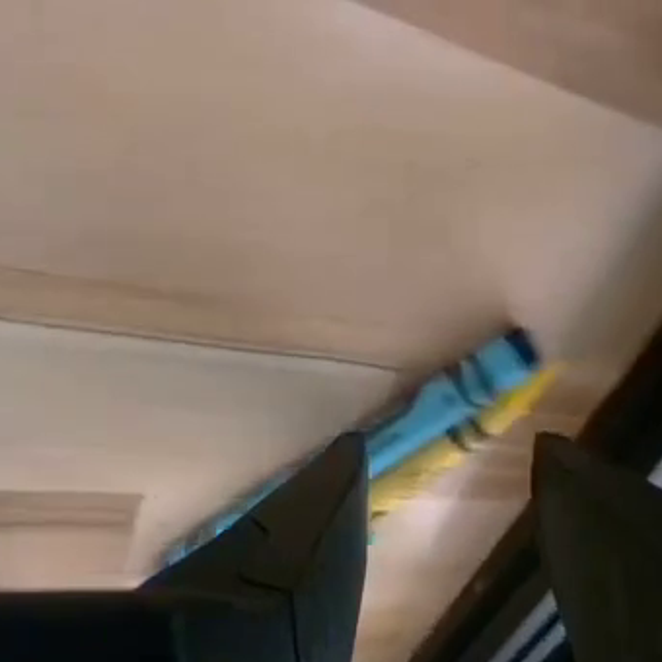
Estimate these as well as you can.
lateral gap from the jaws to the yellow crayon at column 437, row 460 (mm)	3 left
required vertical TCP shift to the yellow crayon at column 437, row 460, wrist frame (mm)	7 down
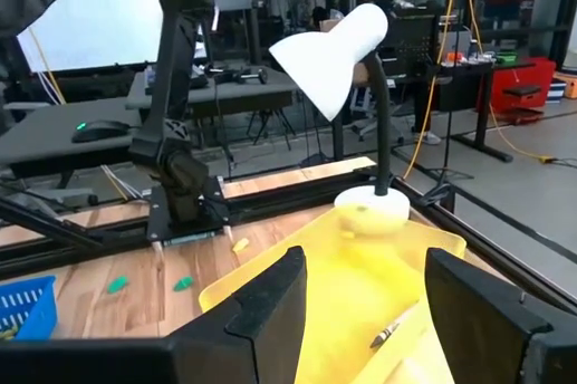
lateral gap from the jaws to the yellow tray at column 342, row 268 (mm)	5 left
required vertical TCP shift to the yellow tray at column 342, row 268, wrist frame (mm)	205 down
